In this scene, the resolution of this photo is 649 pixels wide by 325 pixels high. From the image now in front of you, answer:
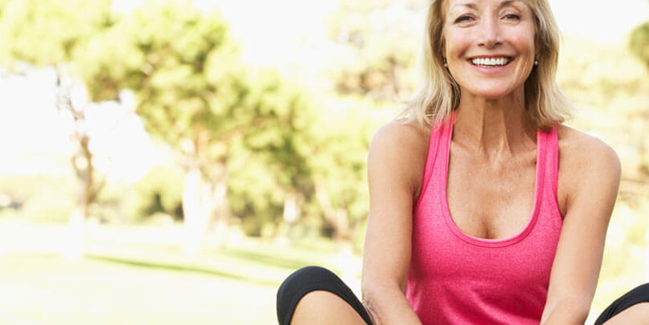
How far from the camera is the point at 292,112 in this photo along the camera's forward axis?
2576cm

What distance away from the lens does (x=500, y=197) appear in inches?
89.4

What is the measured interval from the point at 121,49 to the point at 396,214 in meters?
17.3

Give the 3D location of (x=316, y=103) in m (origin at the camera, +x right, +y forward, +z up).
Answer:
(-0.26, 26.58, 1.83)

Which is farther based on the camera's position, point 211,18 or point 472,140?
point 211,18

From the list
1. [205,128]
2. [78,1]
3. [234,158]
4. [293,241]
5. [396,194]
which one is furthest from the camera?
[293,241]

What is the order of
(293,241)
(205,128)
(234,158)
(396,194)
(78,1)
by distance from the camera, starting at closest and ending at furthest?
(396,194) < (78,1) < (205,128) < (234,158) < (293,241)

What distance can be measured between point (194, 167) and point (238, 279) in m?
5.63

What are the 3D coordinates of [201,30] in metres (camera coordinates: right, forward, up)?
(-2.96, 20.42, 3.16)

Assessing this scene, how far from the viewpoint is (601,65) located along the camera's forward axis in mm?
25044

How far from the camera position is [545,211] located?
224 centimetres

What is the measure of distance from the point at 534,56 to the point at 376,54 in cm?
3183

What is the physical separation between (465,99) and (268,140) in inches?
936

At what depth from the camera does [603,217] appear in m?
2.24

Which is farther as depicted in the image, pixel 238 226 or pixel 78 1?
pixel 238 226

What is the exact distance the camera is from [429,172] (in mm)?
2299

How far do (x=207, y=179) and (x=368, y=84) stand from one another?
9.69 meters

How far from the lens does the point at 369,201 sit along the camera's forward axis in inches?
91.6

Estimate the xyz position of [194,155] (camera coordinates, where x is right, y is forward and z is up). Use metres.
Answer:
(-3.96, 25.89, 0.22)

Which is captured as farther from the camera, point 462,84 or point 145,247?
point 145,247

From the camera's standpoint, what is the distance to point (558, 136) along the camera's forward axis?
2.37 m

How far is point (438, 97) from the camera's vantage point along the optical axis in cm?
245

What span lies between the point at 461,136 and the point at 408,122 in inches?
6.4
